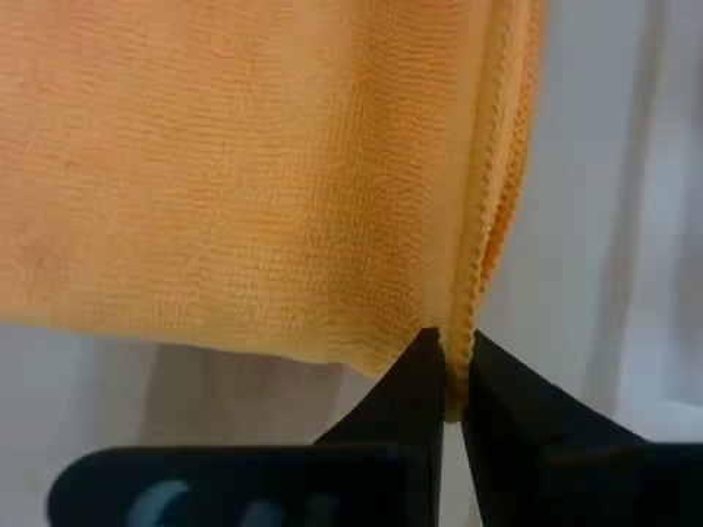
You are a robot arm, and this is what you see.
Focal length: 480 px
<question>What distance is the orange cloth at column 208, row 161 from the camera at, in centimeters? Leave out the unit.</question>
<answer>12.0</answer>
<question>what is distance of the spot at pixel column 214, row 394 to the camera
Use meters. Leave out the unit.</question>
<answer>0.119</answer>
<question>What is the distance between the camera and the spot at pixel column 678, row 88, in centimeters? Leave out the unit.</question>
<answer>13.6</answer>
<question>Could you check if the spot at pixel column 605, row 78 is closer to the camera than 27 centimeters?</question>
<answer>yes</answer>
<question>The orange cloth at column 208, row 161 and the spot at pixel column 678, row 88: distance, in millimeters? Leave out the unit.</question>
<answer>140</answer>
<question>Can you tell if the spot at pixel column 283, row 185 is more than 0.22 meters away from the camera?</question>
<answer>no</answer>
